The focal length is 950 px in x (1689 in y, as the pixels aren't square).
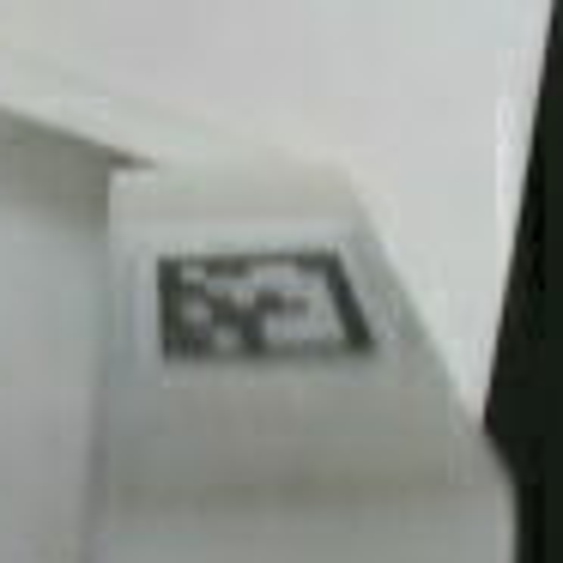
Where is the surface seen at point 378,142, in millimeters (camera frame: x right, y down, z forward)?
(13, -11, 132)

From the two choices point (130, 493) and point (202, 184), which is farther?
point (202, 184)

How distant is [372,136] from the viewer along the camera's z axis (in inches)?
5.18

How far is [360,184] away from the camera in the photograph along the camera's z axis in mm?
133

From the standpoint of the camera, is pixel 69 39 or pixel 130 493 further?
pixel 69 39

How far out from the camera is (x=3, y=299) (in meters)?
0.154

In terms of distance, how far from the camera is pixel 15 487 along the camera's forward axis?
0.525 feet

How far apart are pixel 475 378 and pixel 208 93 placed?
0.045 metres

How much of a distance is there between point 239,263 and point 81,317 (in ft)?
0.226

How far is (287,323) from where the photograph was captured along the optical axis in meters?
0.087

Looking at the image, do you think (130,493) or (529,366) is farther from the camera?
(529,366)

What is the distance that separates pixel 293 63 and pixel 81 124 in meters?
0.029

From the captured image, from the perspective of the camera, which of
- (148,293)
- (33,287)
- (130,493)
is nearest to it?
(130,493)

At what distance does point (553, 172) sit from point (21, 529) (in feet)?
0.318

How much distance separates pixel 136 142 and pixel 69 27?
0.012 metres

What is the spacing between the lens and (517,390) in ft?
0.566

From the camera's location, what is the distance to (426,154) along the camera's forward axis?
0.133 meters

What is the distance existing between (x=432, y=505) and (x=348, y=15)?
2.59 inches

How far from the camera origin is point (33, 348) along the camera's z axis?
15.6 centimetres

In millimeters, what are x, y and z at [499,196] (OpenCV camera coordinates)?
(30, -7, 136)

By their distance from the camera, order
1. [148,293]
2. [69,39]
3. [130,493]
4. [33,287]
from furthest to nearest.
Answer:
1. [33,287]
2. [69,39]
3. [148,293]
4. [130,493]

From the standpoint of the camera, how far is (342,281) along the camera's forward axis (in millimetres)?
93

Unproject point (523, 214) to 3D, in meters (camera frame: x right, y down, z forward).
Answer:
(0.041, -0.007, 0.167)
